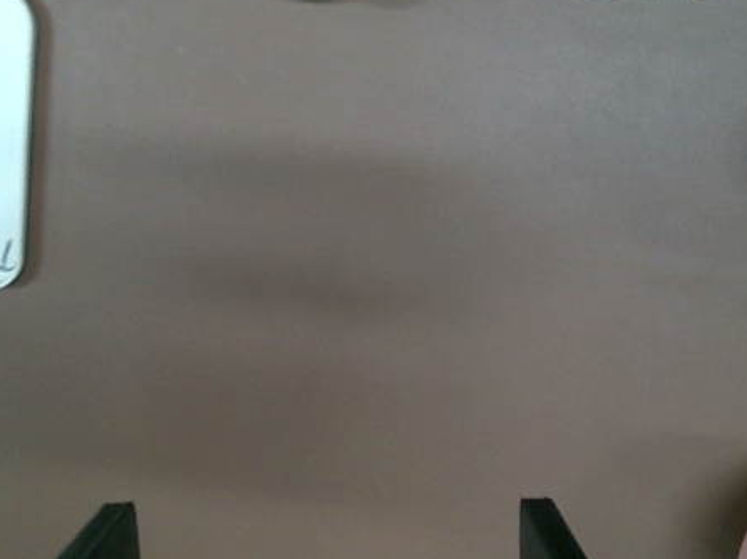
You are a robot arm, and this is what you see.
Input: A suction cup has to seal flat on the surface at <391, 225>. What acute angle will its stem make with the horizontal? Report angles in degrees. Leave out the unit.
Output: 90
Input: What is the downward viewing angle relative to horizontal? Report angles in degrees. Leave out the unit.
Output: 74
